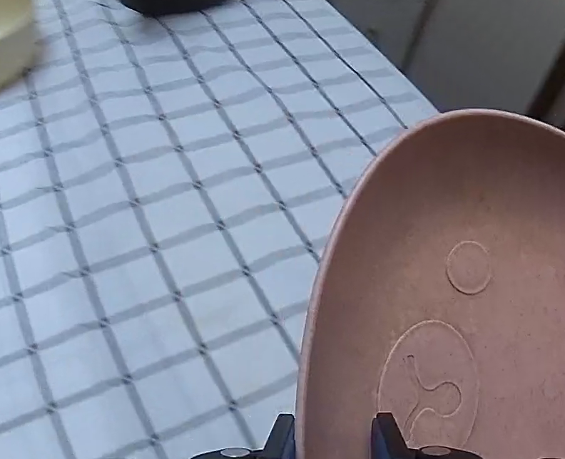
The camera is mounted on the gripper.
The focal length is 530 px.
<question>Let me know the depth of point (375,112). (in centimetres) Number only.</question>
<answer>44.4</answer>
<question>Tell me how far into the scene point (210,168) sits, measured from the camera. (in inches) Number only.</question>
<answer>14.8</answer>
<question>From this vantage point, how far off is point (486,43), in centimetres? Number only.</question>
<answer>108.5</answer>
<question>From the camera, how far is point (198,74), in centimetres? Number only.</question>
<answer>44.2</answer>
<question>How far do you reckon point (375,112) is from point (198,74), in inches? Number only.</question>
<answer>6.0</answer>
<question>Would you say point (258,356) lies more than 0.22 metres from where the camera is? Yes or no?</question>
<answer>Yes.</answer>
